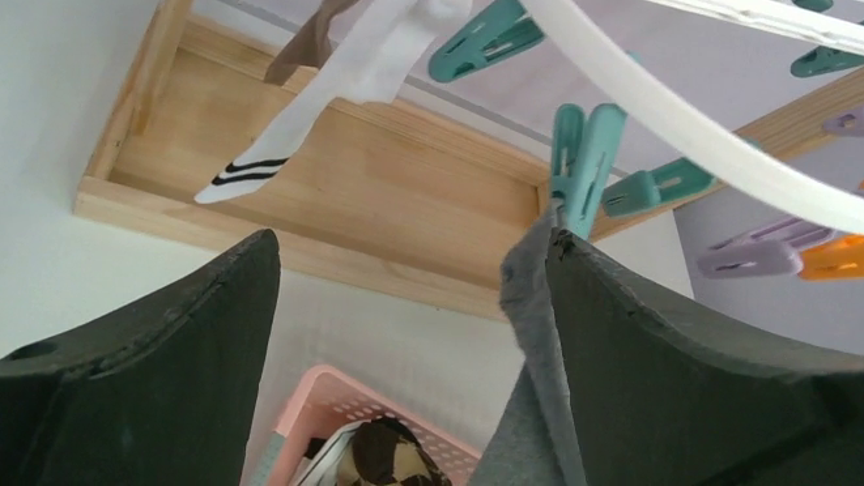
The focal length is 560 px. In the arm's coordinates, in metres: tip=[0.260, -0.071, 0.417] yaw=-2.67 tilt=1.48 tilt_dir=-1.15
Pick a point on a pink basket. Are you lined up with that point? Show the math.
Pink basket: pixel (332, 401)
Where the gripper would land if lowered vertically: (148, 443)
Offset right in the image ≈ 0.141 m
Offset up in the image ≈ 0.041 m
Image right, in the arm's axes = (cos(yaw), sin(yaw)) = (cos(-2.67), sin(-2.67)) = (-0.891, -0.454)
Image up, in the arm's axes = (-sin(yaw), cos(yaw)) = (0.454, -0.891)
Move = offset right × image right + offset up × image up = 0.141 × (-0.891, -0.454) + 0.041 × (0.454, -0.891) = (-0.107, -0.101) m
Goal = tip + move = (0.260, -0.071) + (-0.107, -0.101) = (0.153, -0.172) m
Length of the move = √((-0.107)² + (-0.101)²) = 0.147 m
Lined up (within 0.02 m)? 0.147 ≥ 0.02, so no
